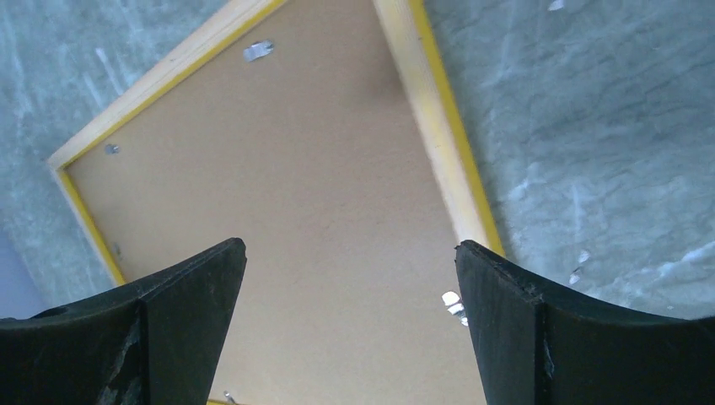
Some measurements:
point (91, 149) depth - 14.9 in
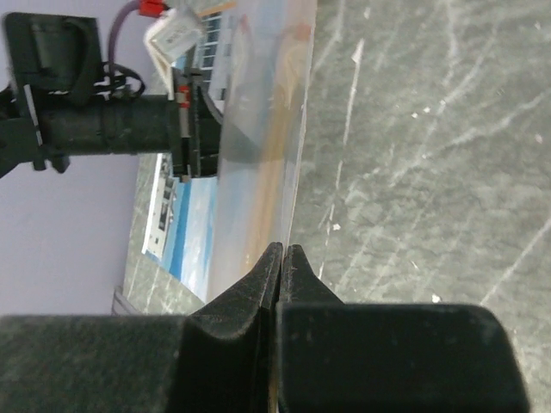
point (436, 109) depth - 11.1 in
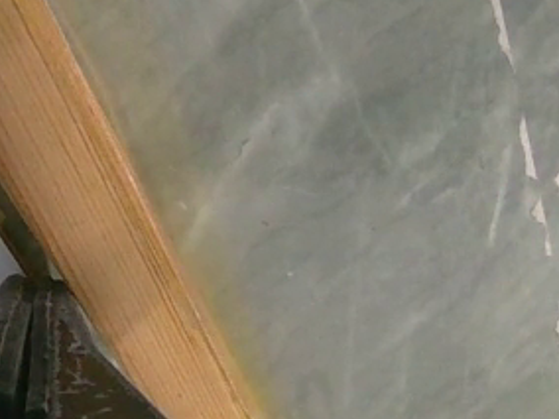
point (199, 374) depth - 6.6 in
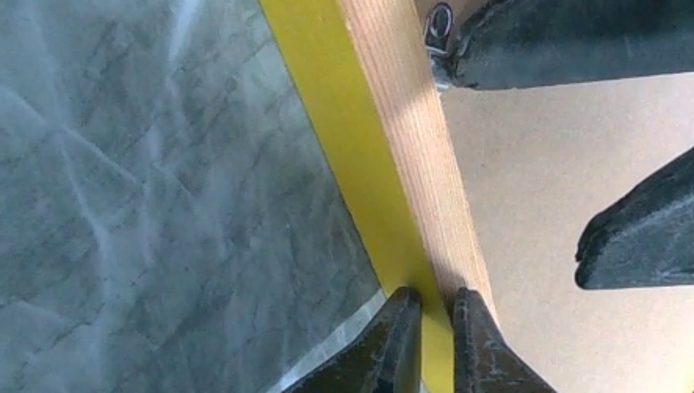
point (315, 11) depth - 4.2 in
